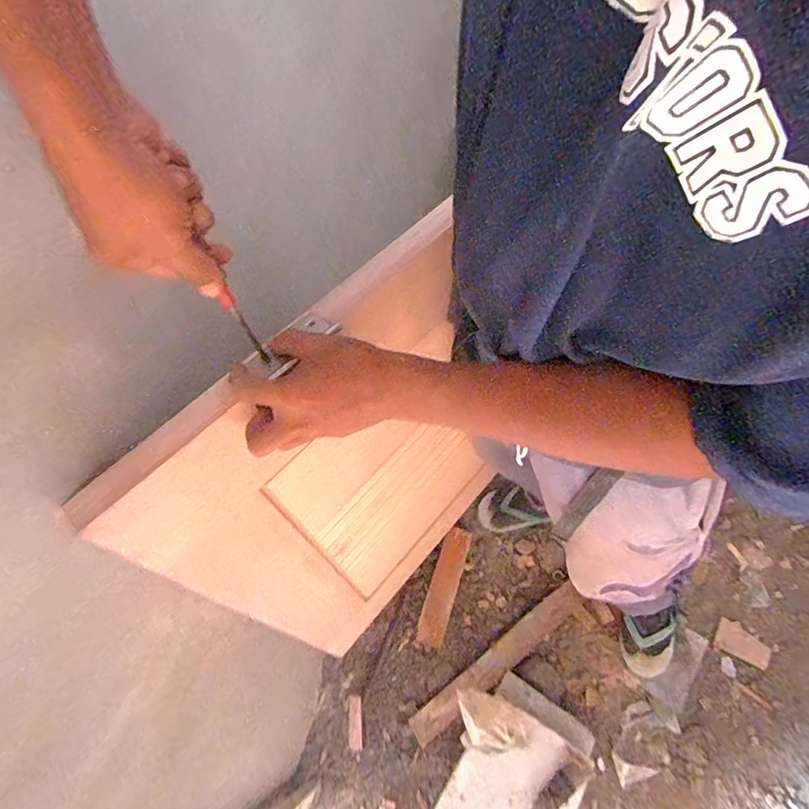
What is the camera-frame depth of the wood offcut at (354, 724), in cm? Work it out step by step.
Edge pixels: (353, 694), (355, 754)
Actual span parallel to the image plane ≈ 13.3 cm
Apparent span = √((355 − 353)² + (754 − 694)²) = 60 px
Focal length ≈ 460 px
Depth = focal length × actual span ÷ apparent span = 460 × 13.3 ÷ 60 = 102.0 cm
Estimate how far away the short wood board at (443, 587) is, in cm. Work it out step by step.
Edge pixels: (460, 527), (426, 648)
Actual span parallel to the image plane ≈ 30.6 cm
Apparent span = √((460 − 426)² + (648 − 527)²) = 126 px
Depth = focal length × actual span ÷ apparent span = 460 × 30.6 ÷ 126 = 111.7 cm
